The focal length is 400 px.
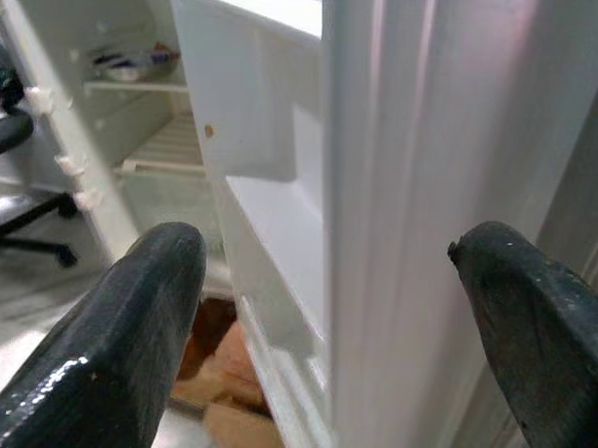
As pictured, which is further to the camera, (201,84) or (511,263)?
(201,84)

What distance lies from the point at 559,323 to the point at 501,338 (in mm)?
20

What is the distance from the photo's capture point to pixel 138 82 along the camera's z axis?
69.3 cm

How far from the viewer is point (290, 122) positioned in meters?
0.426

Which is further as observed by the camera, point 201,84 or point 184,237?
point 201,84

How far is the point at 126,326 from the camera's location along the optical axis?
6.0 centimetres

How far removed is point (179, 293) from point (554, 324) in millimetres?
69

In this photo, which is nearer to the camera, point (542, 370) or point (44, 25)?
point (542, 370)

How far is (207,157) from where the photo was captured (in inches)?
19.03

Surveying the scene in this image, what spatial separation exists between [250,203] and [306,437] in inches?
13.15

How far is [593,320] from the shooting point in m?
0.061

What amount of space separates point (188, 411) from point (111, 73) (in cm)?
72.4

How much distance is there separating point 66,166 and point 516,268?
81.2cm

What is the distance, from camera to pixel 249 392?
815 mm

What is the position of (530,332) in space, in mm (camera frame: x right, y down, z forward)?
(42, 20, 71)

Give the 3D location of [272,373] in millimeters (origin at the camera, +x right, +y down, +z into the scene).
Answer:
(-43, 233, 614)

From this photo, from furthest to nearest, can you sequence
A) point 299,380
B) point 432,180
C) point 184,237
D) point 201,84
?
point 299,380 > point 201,84 > point 432,180 > point 184,237

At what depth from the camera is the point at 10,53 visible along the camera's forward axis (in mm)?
613

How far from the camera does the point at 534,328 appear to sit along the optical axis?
70 millimetres

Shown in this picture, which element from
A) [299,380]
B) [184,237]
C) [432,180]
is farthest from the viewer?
[299,380]

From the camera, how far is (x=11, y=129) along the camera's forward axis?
41.09 inches

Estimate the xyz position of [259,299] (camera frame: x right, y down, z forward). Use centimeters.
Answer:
(-5.9, 11.0, 57.7)

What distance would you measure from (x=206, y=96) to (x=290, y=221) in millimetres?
170
